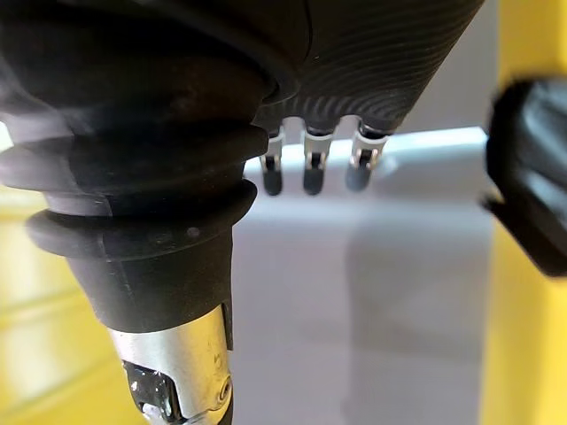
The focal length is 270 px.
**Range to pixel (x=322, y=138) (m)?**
It's 0.155 meters away.

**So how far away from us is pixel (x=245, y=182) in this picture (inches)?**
3.1 inches or so.

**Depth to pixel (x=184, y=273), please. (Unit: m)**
I'd estimate 0.068 meters.

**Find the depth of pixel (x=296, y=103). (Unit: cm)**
It's 10.2 centimeters away.

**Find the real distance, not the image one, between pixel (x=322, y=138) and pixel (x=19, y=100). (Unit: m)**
Best guess: 0.134 meters.

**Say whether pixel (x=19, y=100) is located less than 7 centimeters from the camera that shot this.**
Yep.

